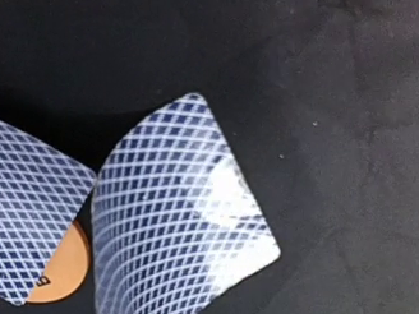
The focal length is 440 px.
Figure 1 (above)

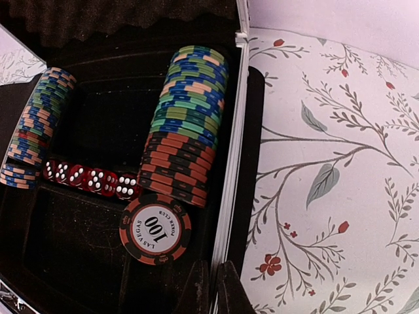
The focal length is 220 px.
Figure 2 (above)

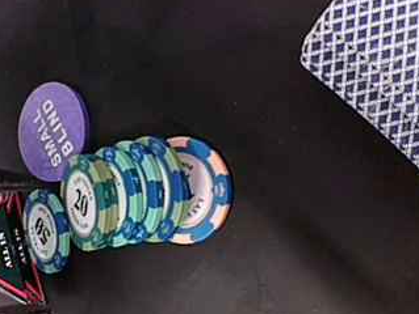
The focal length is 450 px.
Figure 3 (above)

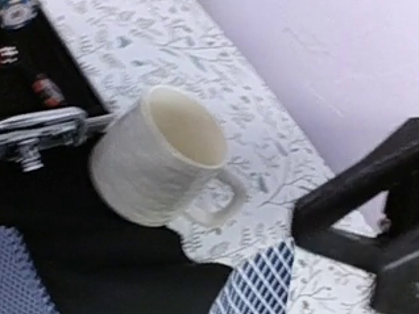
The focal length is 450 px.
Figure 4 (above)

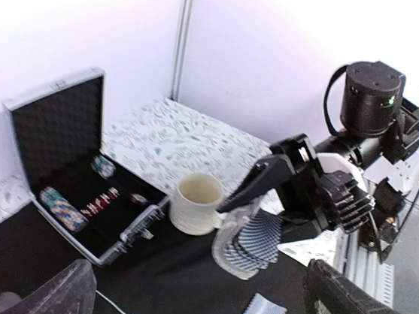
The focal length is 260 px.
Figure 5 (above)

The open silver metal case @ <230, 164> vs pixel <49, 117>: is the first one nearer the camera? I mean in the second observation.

yep

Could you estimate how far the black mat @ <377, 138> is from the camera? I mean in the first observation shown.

4.7 inches

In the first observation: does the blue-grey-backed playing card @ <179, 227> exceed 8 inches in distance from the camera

nope

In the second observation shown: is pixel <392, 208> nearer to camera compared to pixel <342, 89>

yep

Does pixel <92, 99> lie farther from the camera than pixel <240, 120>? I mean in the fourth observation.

nope

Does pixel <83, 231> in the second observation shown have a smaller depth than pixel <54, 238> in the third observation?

yep

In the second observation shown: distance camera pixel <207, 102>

4.5 inches

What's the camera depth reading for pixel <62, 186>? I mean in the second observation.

5.6 inches

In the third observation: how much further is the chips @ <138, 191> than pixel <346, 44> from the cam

1.7 inches

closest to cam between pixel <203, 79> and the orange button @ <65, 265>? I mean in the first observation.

pixel <203, 79>

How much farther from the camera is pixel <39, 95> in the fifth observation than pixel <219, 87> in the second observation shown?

8.4 inches

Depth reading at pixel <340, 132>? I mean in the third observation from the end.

5.4 inches

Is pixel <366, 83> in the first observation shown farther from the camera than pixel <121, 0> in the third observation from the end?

nope

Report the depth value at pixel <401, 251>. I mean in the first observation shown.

5.3 inches

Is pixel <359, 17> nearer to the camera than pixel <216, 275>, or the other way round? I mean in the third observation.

pixel <359, 17>

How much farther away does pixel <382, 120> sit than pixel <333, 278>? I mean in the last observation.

5.2 inches

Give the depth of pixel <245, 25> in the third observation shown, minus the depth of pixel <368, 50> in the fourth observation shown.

-22.3 inches

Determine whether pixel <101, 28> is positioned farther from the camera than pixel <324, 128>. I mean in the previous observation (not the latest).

nope

